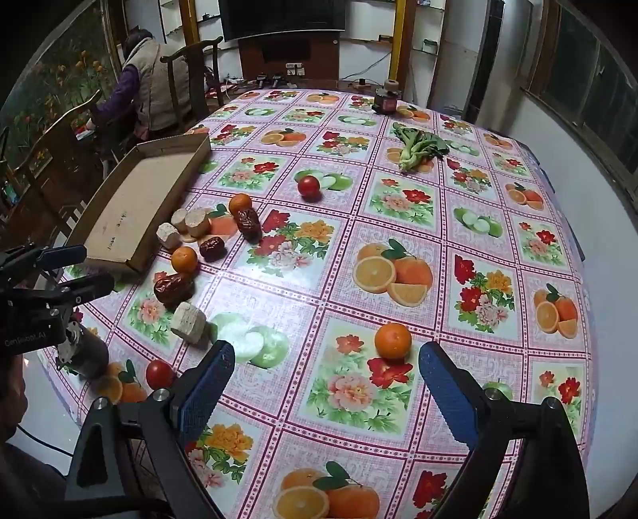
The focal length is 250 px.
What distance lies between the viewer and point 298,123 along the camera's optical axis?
18.02 inches

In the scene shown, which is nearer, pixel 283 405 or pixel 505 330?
pixel 283 405

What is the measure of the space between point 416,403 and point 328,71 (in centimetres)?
268.2

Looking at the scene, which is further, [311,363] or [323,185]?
[323,185]

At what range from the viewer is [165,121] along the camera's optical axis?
3.273 ft

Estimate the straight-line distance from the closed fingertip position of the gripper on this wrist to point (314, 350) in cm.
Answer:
10.0

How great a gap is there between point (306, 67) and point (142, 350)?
8.819 feet

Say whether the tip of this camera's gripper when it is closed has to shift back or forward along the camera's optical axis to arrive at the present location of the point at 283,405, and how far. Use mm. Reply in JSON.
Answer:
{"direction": "forward", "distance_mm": 66}

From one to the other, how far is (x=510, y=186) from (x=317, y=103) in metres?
0.497

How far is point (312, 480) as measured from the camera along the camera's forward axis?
0.158 m

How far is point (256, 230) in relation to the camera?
0.923 ft

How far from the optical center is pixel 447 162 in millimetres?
392

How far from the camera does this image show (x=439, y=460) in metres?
0.162

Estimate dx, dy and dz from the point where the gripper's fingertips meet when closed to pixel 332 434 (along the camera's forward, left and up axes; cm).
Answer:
(5.3, -0.5, -10.2)

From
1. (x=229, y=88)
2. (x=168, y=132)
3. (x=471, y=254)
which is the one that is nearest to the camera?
(x=471, y=254)

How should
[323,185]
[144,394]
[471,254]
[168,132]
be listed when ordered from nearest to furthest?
[144,394] < [471,254] < [323,185] < [168,132]

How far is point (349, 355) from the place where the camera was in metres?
0.220

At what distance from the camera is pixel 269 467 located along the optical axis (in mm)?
163

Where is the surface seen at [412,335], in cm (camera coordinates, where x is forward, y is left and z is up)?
(22.9, -8.7, -6.0)

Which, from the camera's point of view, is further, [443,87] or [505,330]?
[443,87]

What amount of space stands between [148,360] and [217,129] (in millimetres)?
506

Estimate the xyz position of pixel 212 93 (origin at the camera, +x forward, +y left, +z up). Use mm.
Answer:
(1705, 1093, 1745)

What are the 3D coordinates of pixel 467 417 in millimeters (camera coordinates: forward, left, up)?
(61, -47, -47)

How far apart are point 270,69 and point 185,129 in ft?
5.118

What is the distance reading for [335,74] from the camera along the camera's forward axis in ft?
6.025

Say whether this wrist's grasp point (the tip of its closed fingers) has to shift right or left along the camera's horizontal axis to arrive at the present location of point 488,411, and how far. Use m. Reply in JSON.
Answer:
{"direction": "right", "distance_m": 0.052}

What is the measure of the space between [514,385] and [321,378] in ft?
0.707
